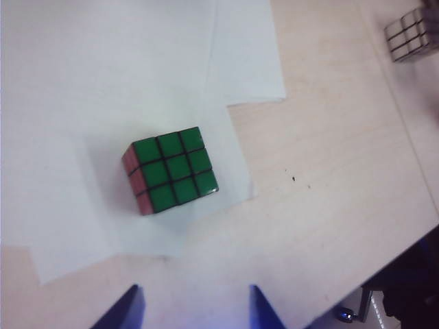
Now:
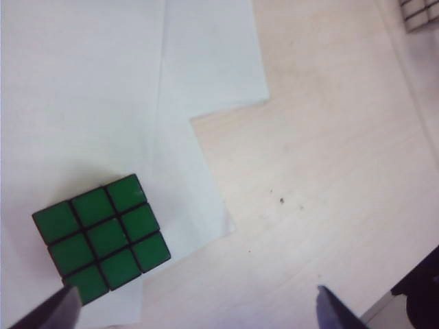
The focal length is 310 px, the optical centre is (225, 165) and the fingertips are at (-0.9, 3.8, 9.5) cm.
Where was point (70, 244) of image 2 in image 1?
[154, 167]
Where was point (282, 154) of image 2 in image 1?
[295, 142]
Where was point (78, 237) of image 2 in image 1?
[160, 163]
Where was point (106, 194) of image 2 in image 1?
[179, 137]
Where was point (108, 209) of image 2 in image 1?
[180, 148]
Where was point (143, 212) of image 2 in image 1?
[202, 154]
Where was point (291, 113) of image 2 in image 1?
[302, 111]
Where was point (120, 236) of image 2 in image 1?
[186, 168]
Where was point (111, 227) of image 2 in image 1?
[181, 161]
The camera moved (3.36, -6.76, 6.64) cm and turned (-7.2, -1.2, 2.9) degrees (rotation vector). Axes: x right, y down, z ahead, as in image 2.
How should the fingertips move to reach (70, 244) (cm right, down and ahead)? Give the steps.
Same point in image 1: (154, 167)
Lens distortion: small
Without the rotation = (154, 167) rotated by (7.2, 1.2, -2.9) degrees = (160, 131)
Parallax in y = 131 - 244 = -113 px
Pixels from centre = 131 - 165 = -34 px
Depth = (focal length * move down - pixels from centre * move ahead) / parallax = (310 * (-6.76) - (-34) * 6.64) / (-113) = (-2095.6 - (-225.76)) / (-113) = -1869.84 / (-113) = 16.5 cm
Right of the camera = (x - centre x) * depth / focal length = (70 - 225) * 16.5 / 310 = -8.2 cm
Down from the camera = (y - centre y) * depth / focal length = (244 - 165) * 16.5 / 310 = 4.2 cm
From the fingertips = (right, down, depth) - fingertips = (-8.2, 4.2, 16.5) - (-0.9, 3.8, 9.5) = (-7.3, 0.4, 7.0) cm
Between the fingers? no
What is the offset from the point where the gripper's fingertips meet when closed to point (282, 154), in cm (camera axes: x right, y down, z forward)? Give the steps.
Same point in image 1: (295, 142)
Lens distortion: small
Without the rotation = (295, 142) rotated by (7.2, 1.2, -2.9) degrees = (301, 98)
Parallax in y = 98 - 154 = -56 px
Pixels from centre = 98 - 165 = -67 px
Depth = (focal length * move down - pixels from centre * move ahead) / parallax = (310 * (-6.76) - (-67) * 6.64) / (-56) = (-2095.6 - (-444.88)) / (-56) = -1650.72 / (-56) = 29.5 cm
Right of the camera = (x - centre x) * depth / focal length = (282 - 225) * 29.5 / 310 = 5.4 cm
Down from the camera = (y - centre y) * depth / focal length = (154 - 165) * 29.5 / 310 = -1.0 cm
From the fingertips = (right, down, depth) - fingertips = (5.4, -1.0, 29.5) - (-0.9, 3.8, 9.5) = (6.3, -4.8, 20.0) cm
Between the fingers? no
